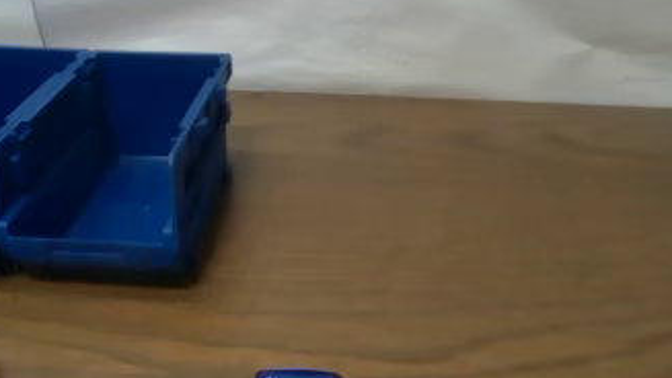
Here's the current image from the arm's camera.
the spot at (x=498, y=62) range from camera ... 588 millimetres
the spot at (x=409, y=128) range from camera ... 561 millimetres
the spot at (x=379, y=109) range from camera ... 592 millimetres
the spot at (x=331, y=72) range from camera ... 601 millimetres
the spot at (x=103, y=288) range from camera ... 377 millimetres
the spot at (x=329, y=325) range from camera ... 354 millimetres
